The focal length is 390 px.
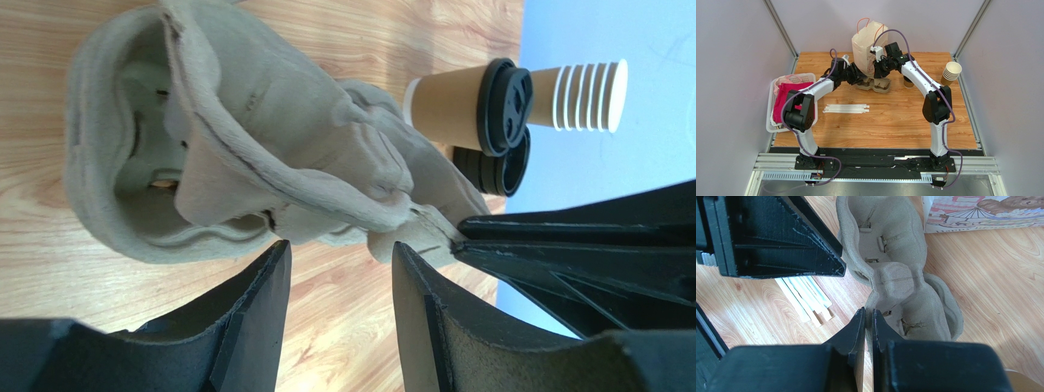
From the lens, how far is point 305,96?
18.8 centimetres

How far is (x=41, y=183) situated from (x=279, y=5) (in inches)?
7.08

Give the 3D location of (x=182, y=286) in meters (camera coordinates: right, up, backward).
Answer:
(-0.102, -0.055, -0.239)

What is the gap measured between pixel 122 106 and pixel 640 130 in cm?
72.3

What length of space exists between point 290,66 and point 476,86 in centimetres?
21.8

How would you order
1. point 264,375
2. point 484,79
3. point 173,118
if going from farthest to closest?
1. point 484,79
2. point 173,118
3. point 264,375

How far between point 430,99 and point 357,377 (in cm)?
29.2

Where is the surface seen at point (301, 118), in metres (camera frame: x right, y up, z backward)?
(-0.023, 0.038, -0.191)

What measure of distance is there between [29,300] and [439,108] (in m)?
0.33

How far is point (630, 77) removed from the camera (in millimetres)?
614

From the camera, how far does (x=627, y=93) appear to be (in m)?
0.62

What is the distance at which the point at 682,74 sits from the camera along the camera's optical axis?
1.898 feet

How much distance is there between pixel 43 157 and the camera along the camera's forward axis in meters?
0.18

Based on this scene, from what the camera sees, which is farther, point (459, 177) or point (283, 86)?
point (459, 177)

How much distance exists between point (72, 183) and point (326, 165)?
0.319ft

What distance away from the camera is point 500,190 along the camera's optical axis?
0.49 meters

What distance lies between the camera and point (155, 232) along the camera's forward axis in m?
0.16

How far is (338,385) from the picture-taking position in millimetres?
385

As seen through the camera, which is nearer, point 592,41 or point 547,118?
point 547,118

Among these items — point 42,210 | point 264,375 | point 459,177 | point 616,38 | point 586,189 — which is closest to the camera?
point 264,375

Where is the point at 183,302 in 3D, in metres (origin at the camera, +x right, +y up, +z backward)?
(-0.103, -0.066, -0.242)

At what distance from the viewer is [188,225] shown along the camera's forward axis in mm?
168

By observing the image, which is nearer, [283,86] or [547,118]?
[283,86]
